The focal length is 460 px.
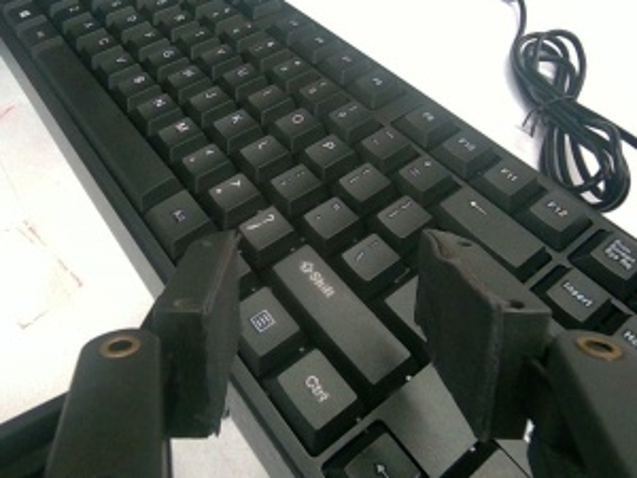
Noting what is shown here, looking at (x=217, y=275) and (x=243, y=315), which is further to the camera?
(x=243, y=315)

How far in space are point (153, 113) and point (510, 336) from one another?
0.513 ft

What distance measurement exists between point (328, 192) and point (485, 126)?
0.096 meters

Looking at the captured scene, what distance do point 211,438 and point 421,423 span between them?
58 millimetres

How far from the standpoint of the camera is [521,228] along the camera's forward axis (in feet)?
0.491

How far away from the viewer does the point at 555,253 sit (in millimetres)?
149

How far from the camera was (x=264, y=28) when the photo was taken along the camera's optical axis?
0.718 ft

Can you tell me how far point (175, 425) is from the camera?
0.239ft

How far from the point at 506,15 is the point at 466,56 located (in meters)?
0.053

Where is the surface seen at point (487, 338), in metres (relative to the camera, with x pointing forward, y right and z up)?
(0.073, 0.026, -0.015)

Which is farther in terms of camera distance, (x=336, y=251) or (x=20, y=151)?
(x=20, y=151)

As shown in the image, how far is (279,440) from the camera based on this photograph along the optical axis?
115mm

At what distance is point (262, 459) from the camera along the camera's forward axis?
125 mm

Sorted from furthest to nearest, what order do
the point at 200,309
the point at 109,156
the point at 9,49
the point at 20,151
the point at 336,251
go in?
1. the point at 9,49
2. the point at 20,151
3. the point at 109,156
4. the point at 336,251
5. the point at 200,309

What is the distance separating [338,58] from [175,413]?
0.551ft

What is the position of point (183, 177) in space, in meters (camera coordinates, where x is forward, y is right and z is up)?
(0.164, -0.049, 0.022)

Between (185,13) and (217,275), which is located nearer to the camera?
(217,275)

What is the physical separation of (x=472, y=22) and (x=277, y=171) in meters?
0.174

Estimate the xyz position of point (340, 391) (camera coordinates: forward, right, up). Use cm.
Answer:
(11.9, 0.6, -3.9)

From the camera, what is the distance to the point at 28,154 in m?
0.191

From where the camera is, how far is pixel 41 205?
0.573 feet

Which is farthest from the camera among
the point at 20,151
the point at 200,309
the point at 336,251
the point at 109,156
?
the point at 20,151

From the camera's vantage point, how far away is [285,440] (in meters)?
0.115
